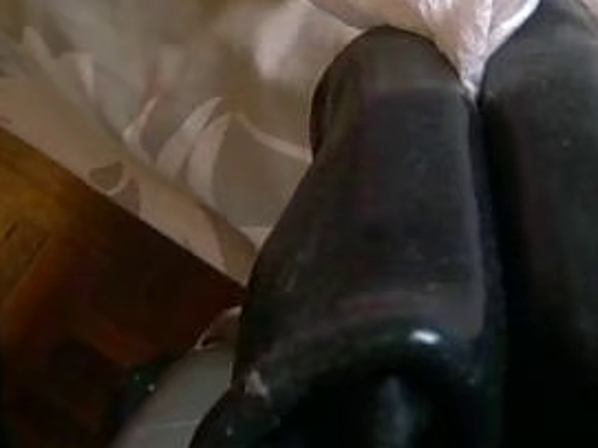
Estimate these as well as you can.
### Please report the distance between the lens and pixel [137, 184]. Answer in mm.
around 304 mm

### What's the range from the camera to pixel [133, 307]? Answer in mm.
around 706 mm

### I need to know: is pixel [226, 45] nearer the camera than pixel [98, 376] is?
yes

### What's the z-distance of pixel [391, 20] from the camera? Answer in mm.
around 88 mm

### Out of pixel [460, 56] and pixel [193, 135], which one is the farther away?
pixel [193, 135]

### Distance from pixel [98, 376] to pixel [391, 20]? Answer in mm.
around 664 mm

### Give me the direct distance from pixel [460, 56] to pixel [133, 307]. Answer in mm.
around 646 mm

